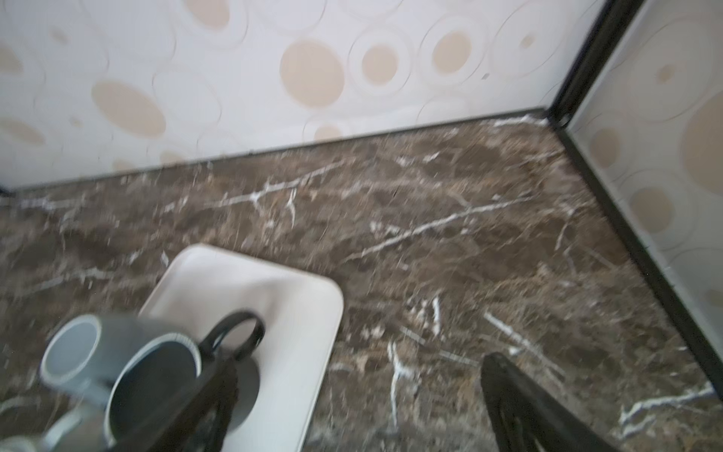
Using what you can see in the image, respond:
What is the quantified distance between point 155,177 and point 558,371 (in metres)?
0.686

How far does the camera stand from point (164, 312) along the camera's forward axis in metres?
0.345

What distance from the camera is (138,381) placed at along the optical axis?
0.210 m

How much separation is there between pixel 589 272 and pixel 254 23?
0.526 m

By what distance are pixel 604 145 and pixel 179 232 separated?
0.691m

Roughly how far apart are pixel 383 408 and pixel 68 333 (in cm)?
30.6

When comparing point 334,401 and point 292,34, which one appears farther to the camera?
point 292,34

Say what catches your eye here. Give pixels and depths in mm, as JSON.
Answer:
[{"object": "grey mug", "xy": [72, 348], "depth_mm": 226}]

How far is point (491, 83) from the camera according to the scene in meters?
0.426

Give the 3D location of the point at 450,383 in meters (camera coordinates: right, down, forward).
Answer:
(0.091, 0.154, 0.260)

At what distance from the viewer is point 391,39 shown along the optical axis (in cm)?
37.5

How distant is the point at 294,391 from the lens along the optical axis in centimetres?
27.4

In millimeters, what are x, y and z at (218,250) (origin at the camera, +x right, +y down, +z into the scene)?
(-211, 37, 372)

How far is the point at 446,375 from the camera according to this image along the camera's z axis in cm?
26.4

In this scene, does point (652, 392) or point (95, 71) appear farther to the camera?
point (95, 71)

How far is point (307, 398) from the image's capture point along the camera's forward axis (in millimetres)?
269

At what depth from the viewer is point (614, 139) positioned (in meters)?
0.375

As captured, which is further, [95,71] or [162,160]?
[162,160]
